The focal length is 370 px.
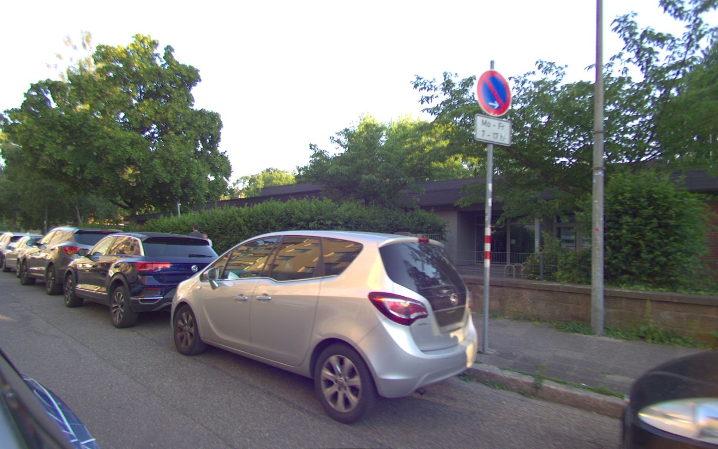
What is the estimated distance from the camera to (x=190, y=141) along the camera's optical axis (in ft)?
66.7

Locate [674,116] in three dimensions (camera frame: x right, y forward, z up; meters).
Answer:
(7.12, 8.28, 2.30)

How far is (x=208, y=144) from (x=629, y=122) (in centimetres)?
2187

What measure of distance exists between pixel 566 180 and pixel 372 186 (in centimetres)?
609

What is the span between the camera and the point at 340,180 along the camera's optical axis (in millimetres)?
15255

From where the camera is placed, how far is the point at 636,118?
291 inches

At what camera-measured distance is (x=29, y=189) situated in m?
30.6

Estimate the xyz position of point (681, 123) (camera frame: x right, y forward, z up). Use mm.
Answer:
(6693, 7605, 1971)

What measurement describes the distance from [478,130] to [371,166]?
31.3 ft

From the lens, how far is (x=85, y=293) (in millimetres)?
6702

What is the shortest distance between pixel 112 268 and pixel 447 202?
48.2 ft

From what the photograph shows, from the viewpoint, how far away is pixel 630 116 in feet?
25.2

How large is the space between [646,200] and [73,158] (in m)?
23.5

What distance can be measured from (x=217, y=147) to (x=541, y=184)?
2108cm

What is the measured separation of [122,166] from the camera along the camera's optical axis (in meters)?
21.1

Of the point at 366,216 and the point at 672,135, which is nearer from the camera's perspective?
the point at 672,135

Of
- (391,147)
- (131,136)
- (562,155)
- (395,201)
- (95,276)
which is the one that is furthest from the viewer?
(131,136)

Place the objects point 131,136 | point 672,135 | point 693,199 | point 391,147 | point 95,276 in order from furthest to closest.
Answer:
point 131,136 > point 391,147 > point 672,135 > point 95,276 > point 693,199

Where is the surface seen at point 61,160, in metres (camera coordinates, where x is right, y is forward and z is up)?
(-14.93, 19.10, 3.10)

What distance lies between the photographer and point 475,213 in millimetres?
20271

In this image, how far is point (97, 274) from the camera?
654 centimetres

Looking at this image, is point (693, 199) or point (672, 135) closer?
point (693, 199)

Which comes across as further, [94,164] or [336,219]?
[94,164]
